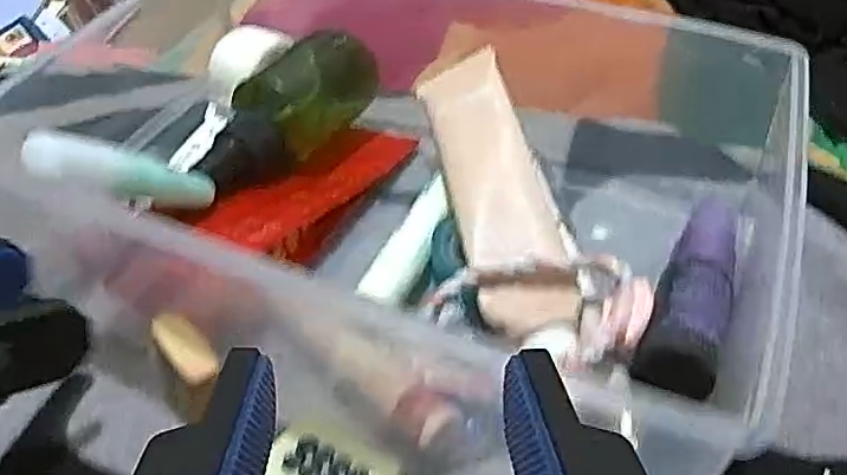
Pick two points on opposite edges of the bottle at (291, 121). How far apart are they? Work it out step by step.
Real size ≈ 3.5 cm
Opposite edges: (256, 74), (314, 151)
Size in pixels = √((314 − 256)² + (151 − 74)²) = 96 px
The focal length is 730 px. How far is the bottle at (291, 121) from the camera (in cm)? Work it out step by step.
Distance = focal length × real size / size in pixels = 730 × 3.5 / 96 = 26.6 cm
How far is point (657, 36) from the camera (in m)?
0.22
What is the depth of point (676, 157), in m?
0.25
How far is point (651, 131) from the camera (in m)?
0.25
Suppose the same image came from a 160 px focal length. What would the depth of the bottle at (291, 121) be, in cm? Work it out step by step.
Distance = focal length × real size / size in pixels = 160 × 3.5 / 96 = 5.8 cm
